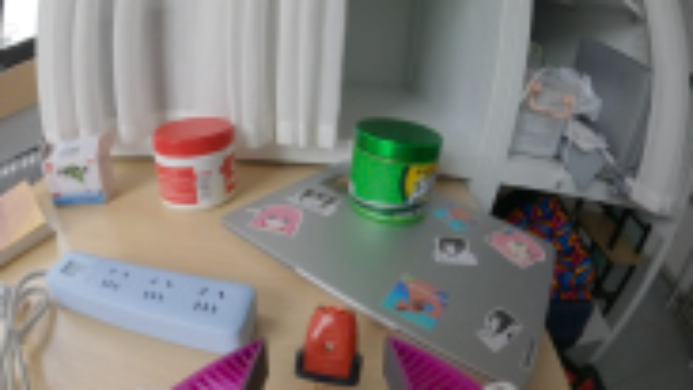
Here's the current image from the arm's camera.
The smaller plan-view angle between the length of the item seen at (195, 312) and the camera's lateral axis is 1°.
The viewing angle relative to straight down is 62°.
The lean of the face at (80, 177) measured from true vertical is 7°.
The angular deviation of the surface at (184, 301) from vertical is 88°.
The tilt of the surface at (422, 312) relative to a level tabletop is 1°.
